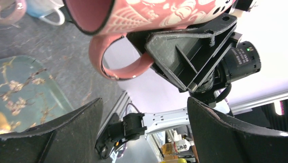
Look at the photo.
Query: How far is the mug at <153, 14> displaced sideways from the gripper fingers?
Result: 0.5 cm right
